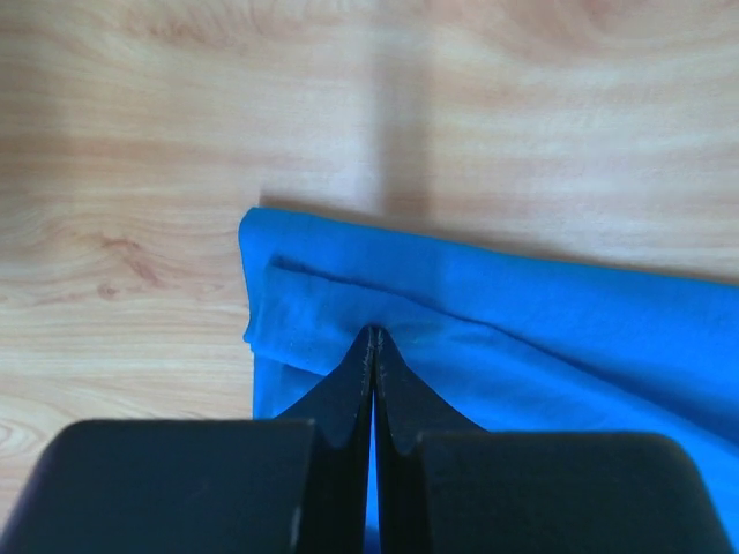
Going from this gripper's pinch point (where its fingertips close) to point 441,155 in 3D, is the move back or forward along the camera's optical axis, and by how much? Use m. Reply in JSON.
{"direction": "back", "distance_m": 0.019}

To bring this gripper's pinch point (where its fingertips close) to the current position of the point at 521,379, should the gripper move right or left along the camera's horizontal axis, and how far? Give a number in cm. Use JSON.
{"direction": "right", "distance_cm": 4.8}

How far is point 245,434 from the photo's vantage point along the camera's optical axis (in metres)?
0.033

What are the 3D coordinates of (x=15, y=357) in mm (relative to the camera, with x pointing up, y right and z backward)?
(-33, -157, -193)

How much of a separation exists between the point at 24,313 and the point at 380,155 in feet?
0.528

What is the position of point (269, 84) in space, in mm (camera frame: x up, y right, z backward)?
(57, -31, -130)

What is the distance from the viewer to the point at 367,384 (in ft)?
0.319

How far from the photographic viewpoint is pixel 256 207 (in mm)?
142

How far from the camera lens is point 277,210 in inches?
5.58

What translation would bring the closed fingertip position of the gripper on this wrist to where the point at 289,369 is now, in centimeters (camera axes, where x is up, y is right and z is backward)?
(-1.2, -3.1, -1.4)

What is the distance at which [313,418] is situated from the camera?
7.8cm

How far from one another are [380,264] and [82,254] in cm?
11.3

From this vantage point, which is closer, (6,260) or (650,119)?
(650,119)

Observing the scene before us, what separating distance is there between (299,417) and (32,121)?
0.465 feet

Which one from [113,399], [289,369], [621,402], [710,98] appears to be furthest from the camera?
[113,399]

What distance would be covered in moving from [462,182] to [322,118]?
0.045 m

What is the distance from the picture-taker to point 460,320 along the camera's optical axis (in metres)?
0.143

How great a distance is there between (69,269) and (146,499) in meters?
0.173

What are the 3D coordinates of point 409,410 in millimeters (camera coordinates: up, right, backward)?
(-24, 6, -82)

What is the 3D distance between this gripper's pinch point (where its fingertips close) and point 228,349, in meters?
0.061

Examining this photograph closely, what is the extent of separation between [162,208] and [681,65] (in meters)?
0.158

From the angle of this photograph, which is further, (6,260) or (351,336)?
(6,260)

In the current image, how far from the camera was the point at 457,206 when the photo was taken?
136mm

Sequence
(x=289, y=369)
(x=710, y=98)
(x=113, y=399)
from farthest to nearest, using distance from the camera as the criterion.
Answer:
(x=113, y=399) → (x=289, y=369) → (x=710, y=98)

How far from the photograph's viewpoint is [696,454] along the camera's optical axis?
5.66 inches

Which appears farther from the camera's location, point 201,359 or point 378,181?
point 201,359

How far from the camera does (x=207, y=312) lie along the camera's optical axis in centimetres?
16.7
